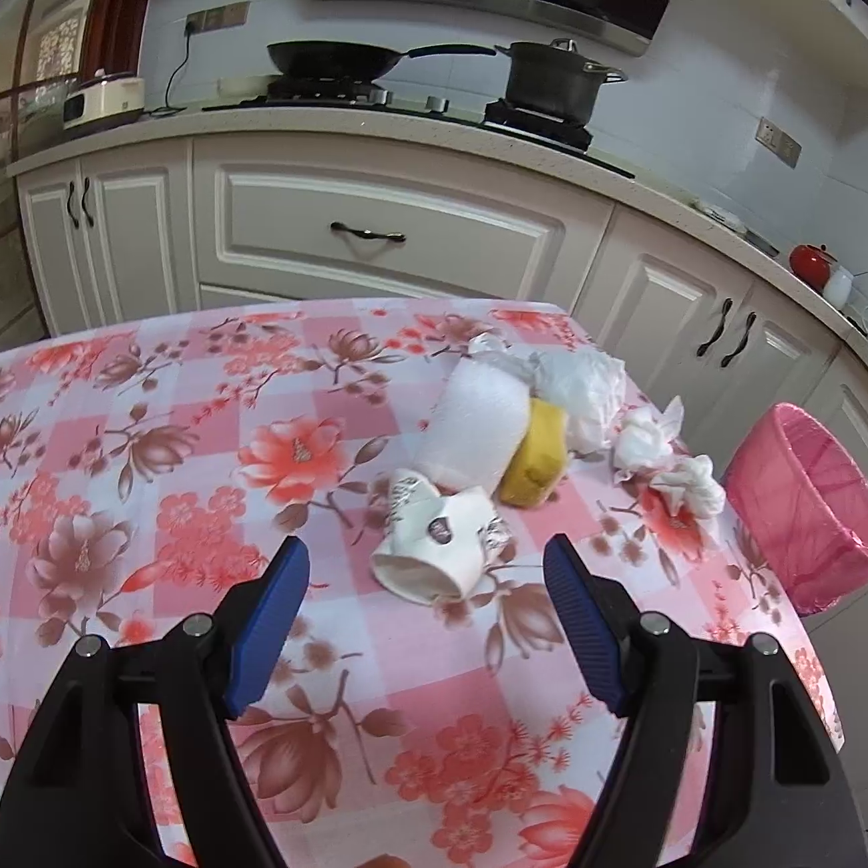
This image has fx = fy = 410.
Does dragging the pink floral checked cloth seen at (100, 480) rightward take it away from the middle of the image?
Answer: No.
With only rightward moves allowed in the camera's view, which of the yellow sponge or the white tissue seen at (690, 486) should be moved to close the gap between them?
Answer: The yellow sponge.
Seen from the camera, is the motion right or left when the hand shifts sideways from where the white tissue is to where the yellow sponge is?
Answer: Left.
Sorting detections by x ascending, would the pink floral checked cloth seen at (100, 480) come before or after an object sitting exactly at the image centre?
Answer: Before.
